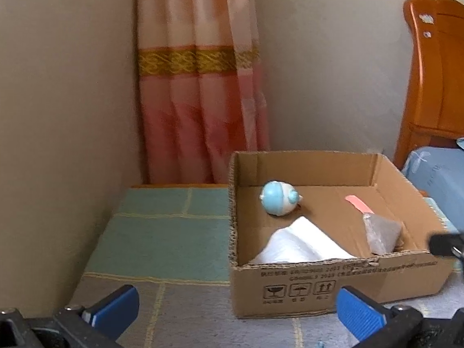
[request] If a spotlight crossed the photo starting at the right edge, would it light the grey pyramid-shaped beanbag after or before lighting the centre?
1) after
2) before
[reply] 2
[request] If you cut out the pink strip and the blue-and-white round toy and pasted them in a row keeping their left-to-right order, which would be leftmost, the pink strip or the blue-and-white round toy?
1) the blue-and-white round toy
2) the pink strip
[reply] 1
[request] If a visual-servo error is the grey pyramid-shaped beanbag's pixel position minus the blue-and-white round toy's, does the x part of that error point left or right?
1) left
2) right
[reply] 2
